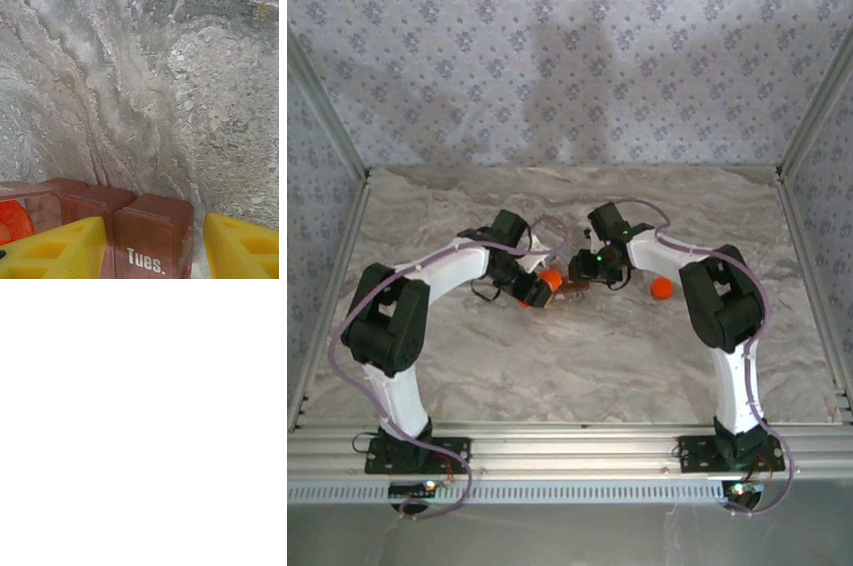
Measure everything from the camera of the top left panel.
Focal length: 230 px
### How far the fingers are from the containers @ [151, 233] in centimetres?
0.8 centimeters

